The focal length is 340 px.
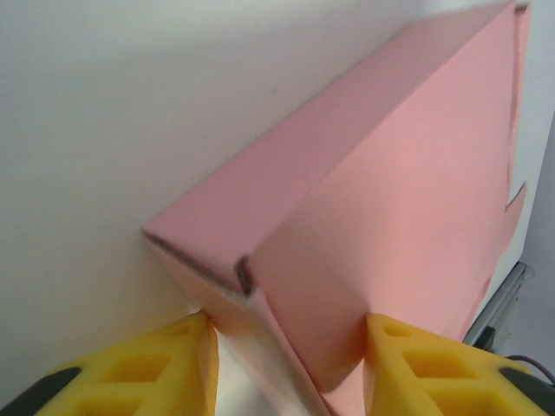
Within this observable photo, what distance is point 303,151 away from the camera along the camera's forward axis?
0.084m

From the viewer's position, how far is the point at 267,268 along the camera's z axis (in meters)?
0.062

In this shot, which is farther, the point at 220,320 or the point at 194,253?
the point at 220,320

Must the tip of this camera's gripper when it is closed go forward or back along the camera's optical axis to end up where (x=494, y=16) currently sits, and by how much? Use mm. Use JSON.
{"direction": "forward", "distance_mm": 31}

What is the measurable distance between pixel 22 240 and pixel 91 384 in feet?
0.100

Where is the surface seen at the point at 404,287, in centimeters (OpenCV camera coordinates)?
(4.1, 2.5, 10.8)

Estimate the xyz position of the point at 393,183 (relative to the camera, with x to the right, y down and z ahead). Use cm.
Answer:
(3.2, -0.7, 9.1)

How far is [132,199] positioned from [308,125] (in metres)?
0.050

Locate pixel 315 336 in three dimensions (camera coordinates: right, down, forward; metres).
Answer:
(0.009, 0.029, 0.076)

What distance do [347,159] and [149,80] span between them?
0.155 feet

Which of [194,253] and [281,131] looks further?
[281,131]

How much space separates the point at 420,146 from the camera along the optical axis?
0.099 m

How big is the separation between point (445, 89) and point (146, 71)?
8.7 cm

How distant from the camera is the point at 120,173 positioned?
0.076 m

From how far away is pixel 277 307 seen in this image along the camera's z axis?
6.5 cm

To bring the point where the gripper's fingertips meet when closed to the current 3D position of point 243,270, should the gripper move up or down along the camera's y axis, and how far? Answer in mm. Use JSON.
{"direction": "up", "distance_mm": 24}

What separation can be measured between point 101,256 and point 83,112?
3.2 cm

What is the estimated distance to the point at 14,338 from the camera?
0.222ft

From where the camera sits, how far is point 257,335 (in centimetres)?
7.3

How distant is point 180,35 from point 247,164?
34 millimetres

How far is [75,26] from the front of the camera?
6.4cm

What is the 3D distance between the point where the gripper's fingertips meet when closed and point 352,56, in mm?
99

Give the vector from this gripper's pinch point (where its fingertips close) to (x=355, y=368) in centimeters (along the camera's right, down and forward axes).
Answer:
(2.1, 1.0, 0.1)

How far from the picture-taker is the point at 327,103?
0.105 metres
